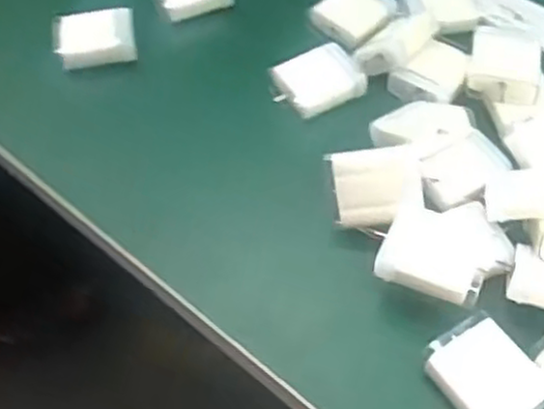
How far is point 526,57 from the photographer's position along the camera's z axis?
0.460m

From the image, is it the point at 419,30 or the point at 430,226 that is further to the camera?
the point at 419,30

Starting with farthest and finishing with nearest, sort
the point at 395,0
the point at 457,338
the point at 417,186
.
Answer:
the point at 395,0 → the point at 417,186 → the point at 457,338

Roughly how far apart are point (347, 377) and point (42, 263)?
35.23 inches

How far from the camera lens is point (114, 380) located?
1.271m

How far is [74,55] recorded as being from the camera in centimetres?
48.4

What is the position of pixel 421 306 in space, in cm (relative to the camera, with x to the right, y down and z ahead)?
(7.9, 5.3, 39.5)

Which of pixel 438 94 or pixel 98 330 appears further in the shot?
pixel 98 330

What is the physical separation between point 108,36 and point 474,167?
25.2 cm

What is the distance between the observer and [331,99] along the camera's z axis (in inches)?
18.38

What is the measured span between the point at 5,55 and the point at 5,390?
820 millimetres

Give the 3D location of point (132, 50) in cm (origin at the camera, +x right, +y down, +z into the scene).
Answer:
(-9.3, -10.3, 50.6)

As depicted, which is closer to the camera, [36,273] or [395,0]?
[395,0]

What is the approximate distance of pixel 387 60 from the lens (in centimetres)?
47.4

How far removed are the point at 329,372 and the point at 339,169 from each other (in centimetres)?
10.6

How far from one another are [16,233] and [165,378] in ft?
1.202

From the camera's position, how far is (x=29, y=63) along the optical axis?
50.6 centimetres

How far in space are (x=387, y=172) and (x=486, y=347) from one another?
106 millimetres

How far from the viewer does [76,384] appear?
124.7 centimetres

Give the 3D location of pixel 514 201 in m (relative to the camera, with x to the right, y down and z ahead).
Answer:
(0.125, -0.002, 0.384)

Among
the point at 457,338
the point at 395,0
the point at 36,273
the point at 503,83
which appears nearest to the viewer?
the point at 457,338

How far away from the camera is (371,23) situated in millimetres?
511

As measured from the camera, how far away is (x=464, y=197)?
1.360 ft
